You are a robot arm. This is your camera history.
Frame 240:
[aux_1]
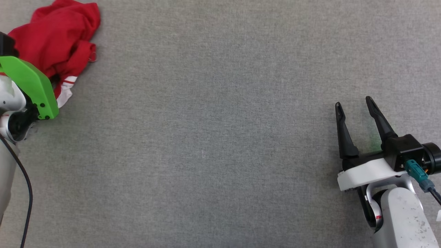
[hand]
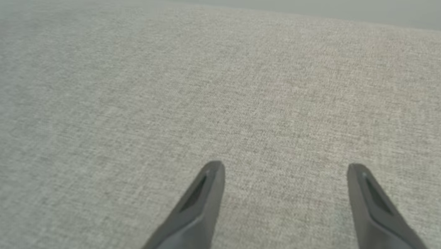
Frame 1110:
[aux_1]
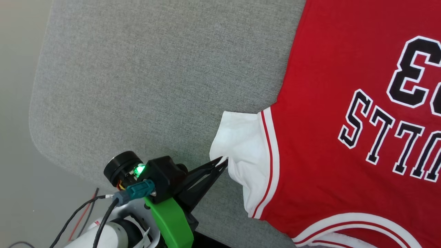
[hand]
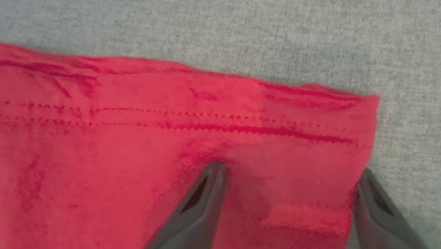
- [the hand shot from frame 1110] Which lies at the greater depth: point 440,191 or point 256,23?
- Point 256,23.
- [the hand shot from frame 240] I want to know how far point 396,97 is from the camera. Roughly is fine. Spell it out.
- Fifteen centimetres.
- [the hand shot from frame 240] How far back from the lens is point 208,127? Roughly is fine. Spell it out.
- Fifteen centimetres.
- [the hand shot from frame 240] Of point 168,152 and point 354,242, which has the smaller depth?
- Point 354,242.
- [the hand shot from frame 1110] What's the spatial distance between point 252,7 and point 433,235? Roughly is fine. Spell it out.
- Eleven centimetres.
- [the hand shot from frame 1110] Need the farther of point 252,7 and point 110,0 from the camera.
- Point 110,0.
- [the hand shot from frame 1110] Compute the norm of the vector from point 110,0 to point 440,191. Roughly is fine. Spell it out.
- Sixteen centimetres.
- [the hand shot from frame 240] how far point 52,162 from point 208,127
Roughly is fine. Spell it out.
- Seven centimetres.
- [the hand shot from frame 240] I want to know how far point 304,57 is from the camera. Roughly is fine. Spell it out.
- Twenty centimetres.
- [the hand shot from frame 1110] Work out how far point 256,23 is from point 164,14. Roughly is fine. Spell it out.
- Four centimetres.
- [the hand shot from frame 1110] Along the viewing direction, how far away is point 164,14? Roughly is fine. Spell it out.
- Fourteen centimetres.
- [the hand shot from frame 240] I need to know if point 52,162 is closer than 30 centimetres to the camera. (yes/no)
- Yes.
